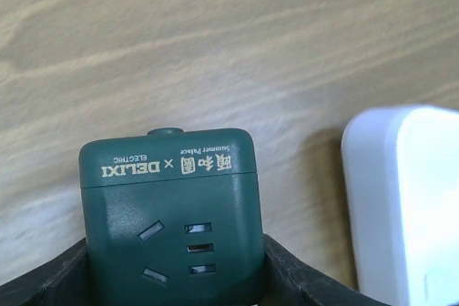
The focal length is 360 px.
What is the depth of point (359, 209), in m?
0.155
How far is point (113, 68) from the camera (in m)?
0.161
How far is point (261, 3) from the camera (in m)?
0.171
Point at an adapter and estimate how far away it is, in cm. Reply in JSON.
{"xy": [170, 195], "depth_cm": 10.8}
